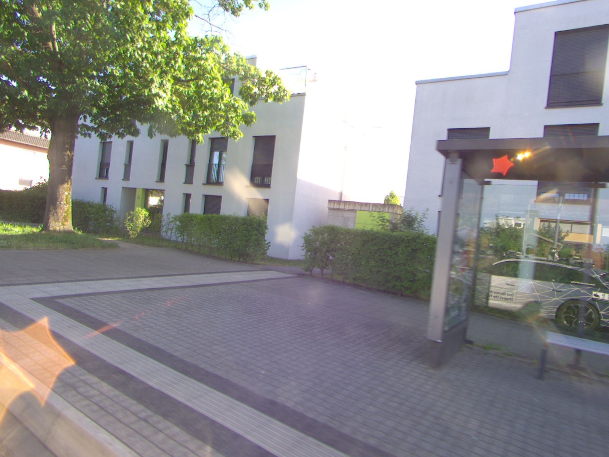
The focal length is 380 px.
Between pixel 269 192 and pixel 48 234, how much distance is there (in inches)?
329

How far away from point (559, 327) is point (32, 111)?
47.1 feet

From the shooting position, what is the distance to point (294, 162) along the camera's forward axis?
54.9 feet

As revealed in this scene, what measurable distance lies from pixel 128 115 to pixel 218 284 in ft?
27.5

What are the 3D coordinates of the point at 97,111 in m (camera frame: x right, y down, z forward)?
(-6.27, -3.42, 11.97)

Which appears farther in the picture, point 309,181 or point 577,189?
point 309,181

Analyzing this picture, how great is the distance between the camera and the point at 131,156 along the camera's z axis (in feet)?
76.8

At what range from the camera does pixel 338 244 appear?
9.45 metres

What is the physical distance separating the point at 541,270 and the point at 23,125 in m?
15.8

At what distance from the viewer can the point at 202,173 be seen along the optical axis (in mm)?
19954

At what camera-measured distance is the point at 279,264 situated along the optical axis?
1340cm

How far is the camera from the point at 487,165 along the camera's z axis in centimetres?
422

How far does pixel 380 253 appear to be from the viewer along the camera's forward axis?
8.79m

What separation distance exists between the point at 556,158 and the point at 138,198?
74.8ft

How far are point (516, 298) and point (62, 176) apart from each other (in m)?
14.0

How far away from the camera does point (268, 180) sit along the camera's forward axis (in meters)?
17.8

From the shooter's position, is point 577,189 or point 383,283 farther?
point 383,283

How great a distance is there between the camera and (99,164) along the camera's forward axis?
84.2 feet

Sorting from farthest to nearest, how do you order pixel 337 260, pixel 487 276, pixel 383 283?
pixel 337 260 > pixel 383 283 > pixel 487 276

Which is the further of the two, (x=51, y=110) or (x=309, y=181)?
(x=309, y=181)

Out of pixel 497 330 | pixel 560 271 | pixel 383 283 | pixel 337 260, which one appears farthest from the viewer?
pixel 337 260

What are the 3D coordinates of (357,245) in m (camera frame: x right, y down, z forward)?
(1.32, 0.39, 9.19)

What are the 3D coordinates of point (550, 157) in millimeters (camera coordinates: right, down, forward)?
(2455, -677, 3612)
